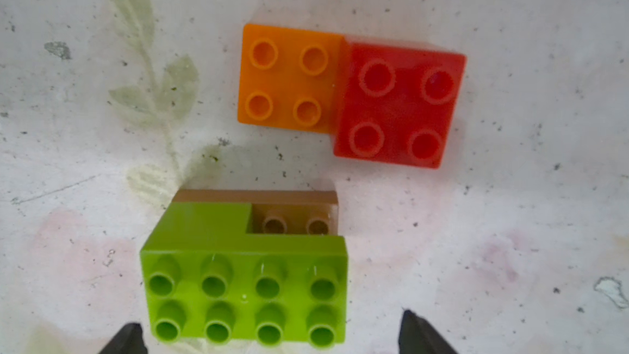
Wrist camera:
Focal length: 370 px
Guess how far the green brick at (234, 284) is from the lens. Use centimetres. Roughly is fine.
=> About 11 cm from the camera.
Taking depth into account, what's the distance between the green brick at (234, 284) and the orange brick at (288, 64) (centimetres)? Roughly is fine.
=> Straight line: 7 cm.
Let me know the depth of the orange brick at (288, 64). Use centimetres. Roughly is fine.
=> 12 cm.
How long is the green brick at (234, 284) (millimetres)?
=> Somewhere around 62 mm.
